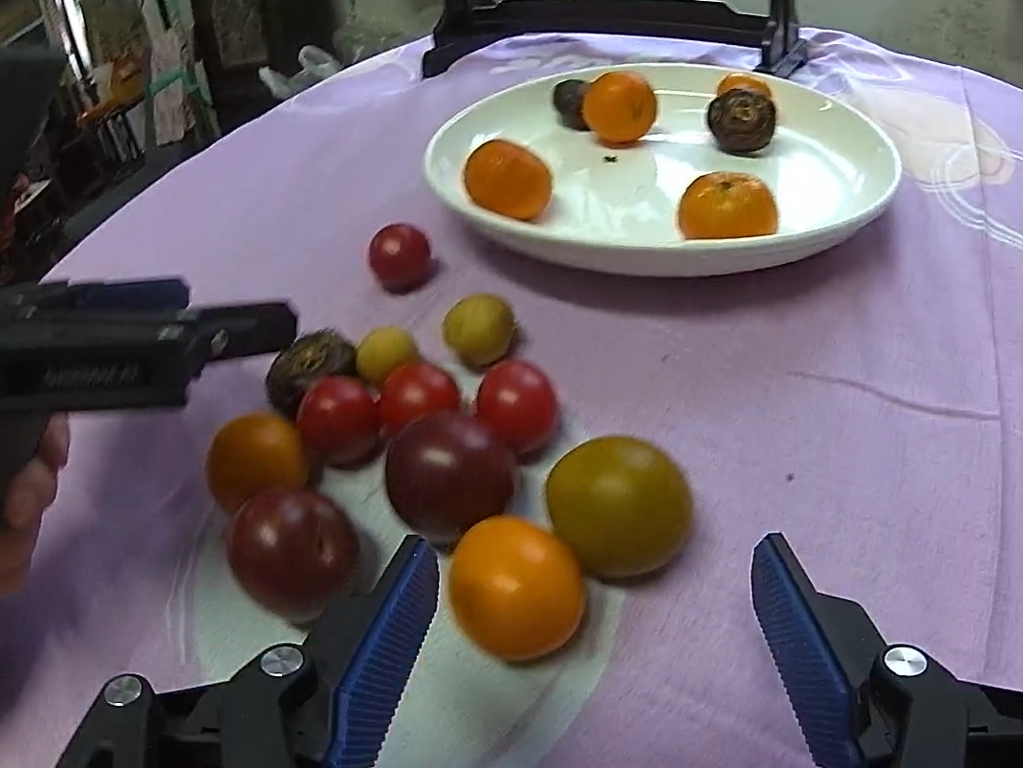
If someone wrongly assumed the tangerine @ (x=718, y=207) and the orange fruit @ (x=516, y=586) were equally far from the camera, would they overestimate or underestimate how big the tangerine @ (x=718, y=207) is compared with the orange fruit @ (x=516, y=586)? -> underestimate
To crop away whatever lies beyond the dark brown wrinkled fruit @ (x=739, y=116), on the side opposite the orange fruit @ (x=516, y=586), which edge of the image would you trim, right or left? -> right
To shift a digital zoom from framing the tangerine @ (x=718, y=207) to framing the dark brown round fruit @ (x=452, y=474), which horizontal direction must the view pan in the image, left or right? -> left
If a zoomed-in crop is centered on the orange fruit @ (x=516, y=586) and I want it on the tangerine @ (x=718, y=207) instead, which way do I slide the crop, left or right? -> right
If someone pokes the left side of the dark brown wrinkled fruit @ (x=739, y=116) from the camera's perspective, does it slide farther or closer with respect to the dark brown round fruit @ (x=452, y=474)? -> farther
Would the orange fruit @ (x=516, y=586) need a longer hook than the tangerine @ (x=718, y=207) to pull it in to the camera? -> no
